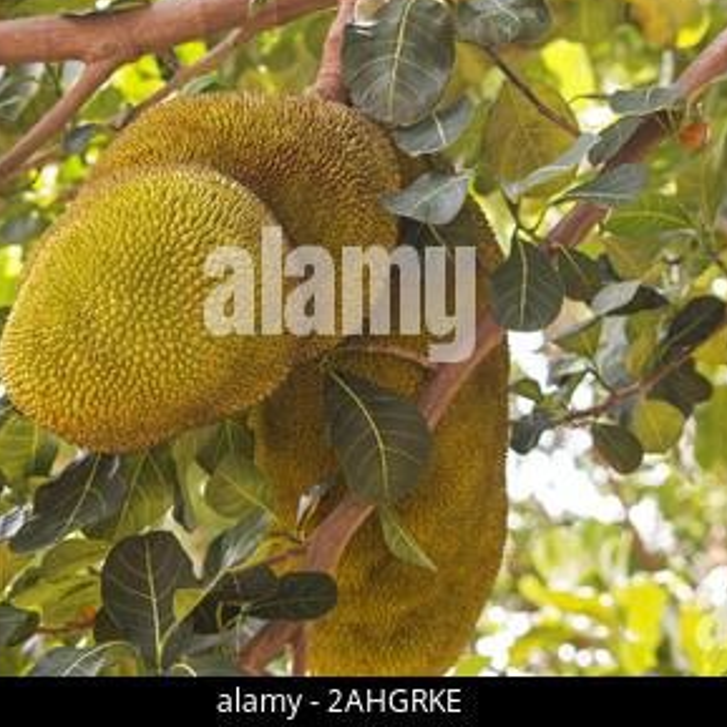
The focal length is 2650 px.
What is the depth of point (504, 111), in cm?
246.4
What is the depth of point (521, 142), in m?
2.471
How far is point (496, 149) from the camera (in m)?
2.483
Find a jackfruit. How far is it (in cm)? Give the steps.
Pixel: (433, 511)
Endpoints: (408, 672), (469, 215)
Apparent size = √((469 - 408)² + (672 - 215)²) = 461 px
True size ≈ 39.9 cm
Distance = focal length × true size / apparent size = 2650 × 39.9 / 461 = 229.4 cm
